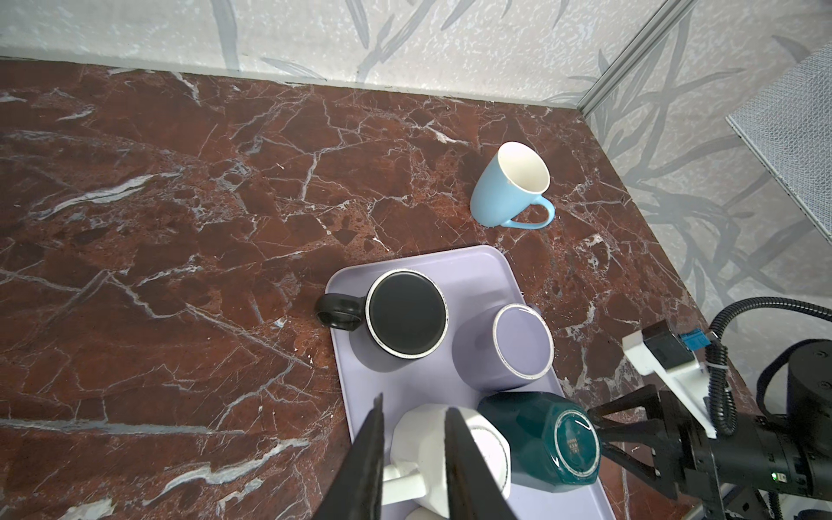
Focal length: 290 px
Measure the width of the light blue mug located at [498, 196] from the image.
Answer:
9.7cm
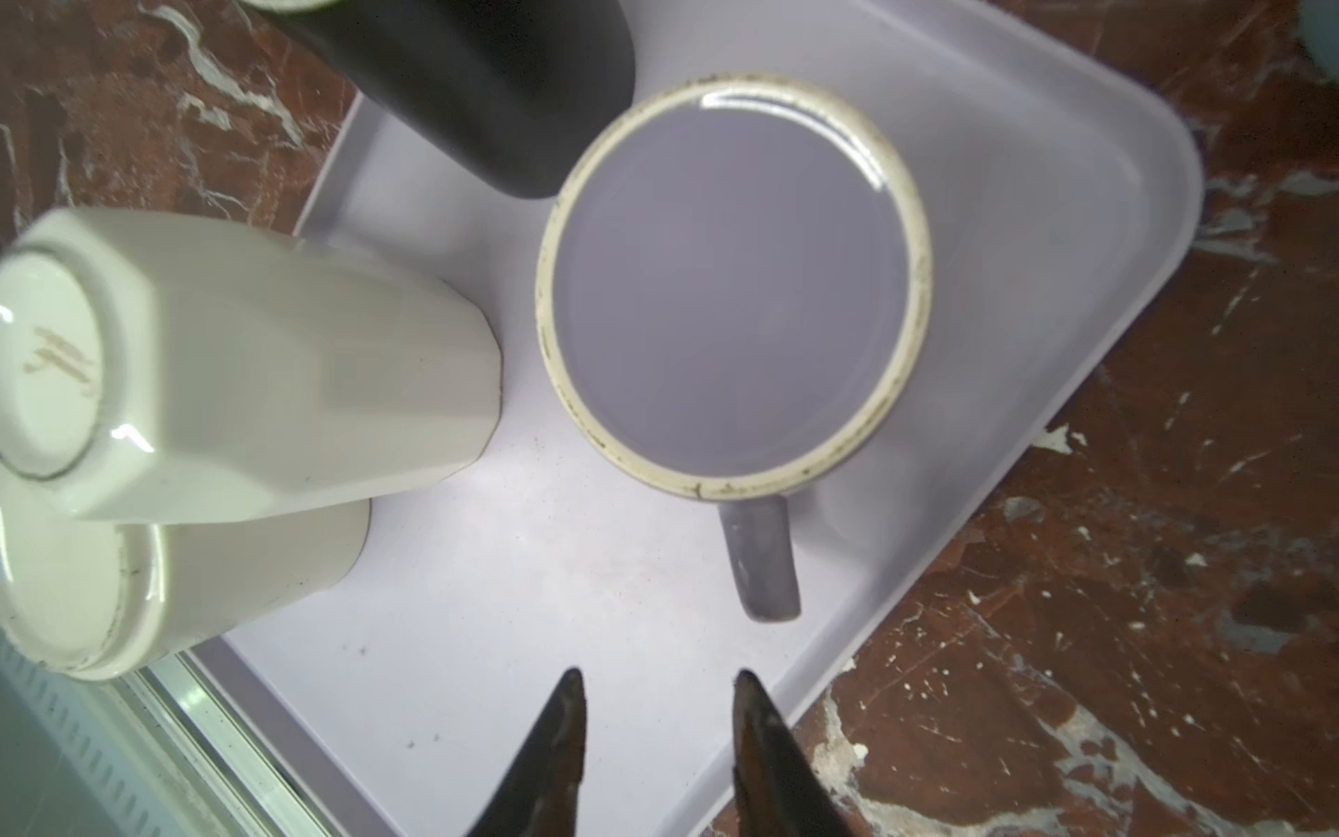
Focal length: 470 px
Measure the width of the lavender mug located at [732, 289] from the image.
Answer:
7.3cm
